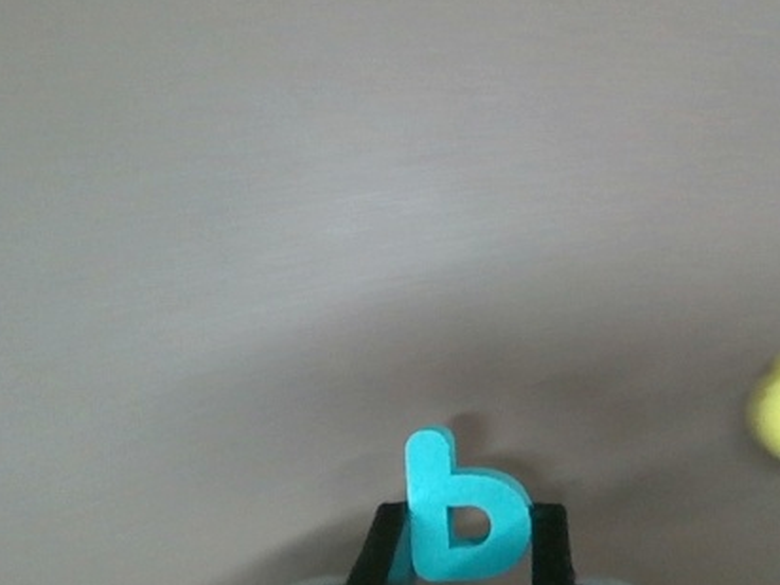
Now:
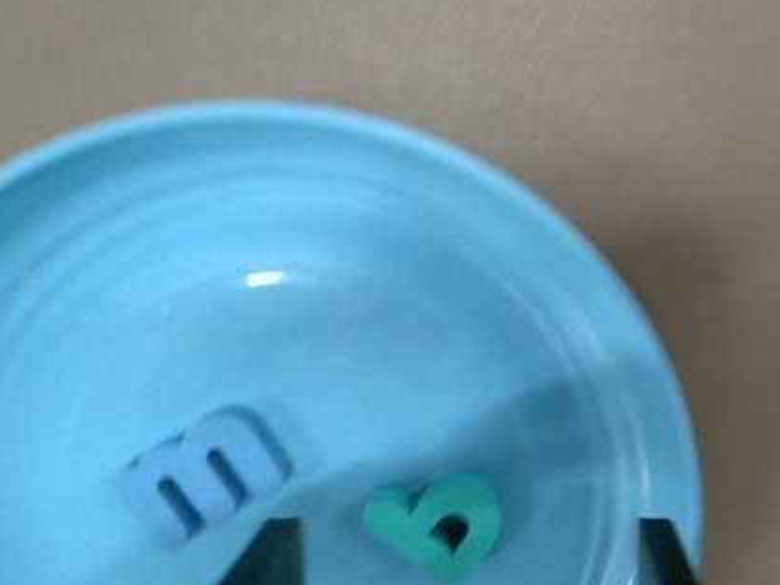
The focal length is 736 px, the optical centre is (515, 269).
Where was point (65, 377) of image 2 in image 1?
out of view
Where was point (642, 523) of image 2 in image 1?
on the gripper
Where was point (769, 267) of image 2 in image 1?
out of view
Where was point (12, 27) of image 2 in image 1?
out of view
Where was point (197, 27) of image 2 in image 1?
out of view
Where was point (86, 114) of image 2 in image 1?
out of view
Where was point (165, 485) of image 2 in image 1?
out of view
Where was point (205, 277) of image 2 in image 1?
out of view
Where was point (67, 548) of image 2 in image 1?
out of view
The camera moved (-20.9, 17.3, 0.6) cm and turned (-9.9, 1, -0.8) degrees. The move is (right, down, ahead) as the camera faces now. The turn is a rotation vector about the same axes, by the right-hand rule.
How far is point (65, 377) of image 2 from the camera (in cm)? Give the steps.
In image 1: out of view, so can't triangulate
Depth by eye ≈ 17.4 cm
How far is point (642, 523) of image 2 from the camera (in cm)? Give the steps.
In image 1: it moves with the camera, so can't triangulate
Depth by eye ≈ 15.1 cm
